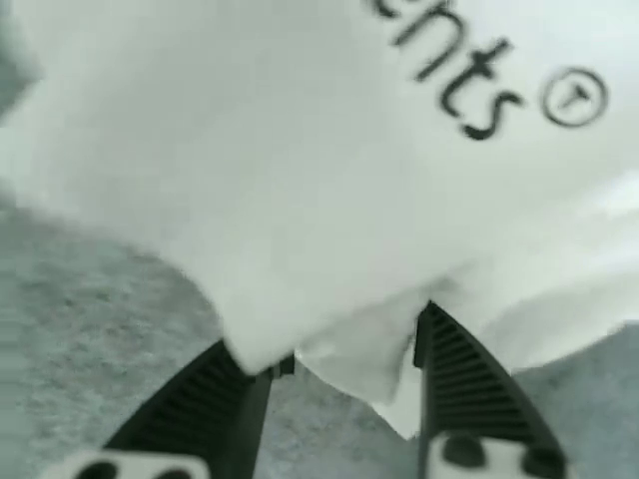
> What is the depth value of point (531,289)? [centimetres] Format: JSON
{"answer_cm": 13.4}
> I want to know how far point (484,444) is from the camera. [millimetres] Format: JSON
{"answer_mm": 76}
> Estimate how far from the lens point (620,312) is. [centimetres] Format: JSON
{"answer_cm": 13.8}
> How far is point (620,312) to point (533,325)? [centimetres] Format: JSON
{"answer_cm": 2.6}
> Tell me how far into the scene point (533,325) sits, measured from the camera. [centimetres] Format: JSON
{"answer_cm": 13.9}
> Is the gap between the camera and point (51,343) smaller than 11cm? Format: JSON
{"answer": false}
